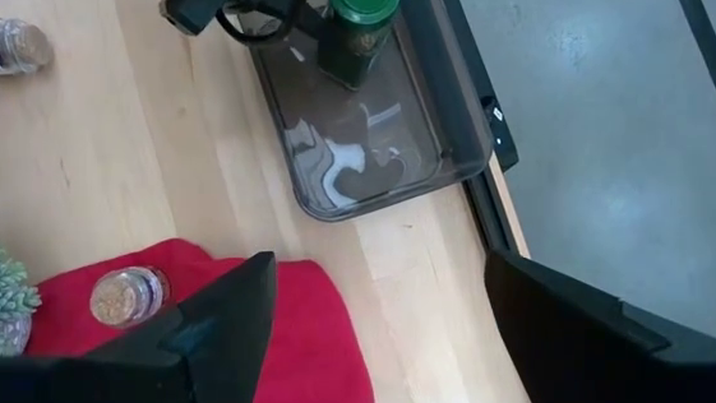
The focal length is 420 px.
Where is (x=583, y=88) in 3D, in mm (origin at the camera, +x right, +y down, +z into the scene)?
(737, -369, 1377)

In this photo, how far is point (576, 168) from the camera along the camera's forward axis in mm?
1342

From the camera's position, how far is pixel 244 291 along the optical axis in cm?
8.2

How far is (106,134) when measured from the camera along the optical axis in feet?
1.099

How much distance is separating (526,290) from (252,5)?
0.714 feet

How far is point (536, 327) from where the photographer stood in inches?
3.29

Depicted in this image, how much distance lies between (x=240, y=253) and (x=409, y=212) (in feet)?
0.483

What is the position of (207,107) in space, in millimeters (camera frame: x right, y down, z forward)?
(-130, -81, 348)

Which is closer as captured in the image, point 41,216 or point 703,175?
point 41,216

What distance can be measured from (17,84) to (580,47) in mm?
1528

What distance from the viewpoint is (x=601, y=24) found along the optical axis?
1.410m

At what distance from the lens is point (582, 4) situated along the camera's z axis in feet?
4.626

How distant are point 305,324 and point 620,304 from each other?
25.1cm

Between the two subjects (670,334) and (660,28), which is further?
(660,28)

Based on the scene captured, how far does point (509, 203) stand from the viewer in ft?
1.204

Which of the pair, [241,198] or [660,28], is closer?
[241,198]

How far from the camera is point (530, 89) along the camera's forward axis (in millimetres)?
1353
